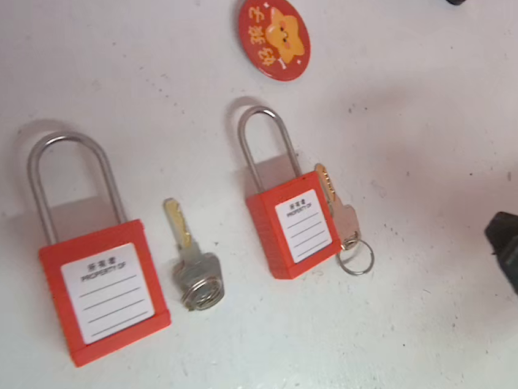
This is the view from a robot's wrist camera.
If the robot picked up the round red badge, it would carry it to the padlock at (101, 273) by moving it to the left in the frame.
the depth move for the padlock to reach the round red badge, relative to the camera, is farther
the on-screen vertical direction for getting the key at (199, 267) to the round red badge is up
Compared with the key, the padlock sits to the left in the photo.
